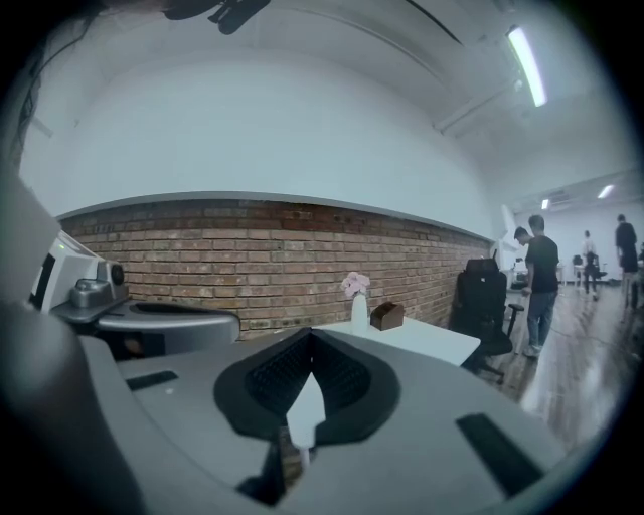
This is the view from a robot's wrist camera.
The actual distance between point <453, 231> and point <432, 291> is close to 30.8 inches.
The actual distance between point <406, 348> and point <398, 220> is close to 34.9 inches.
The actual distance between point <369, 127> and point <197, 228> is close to 51.1 inches.
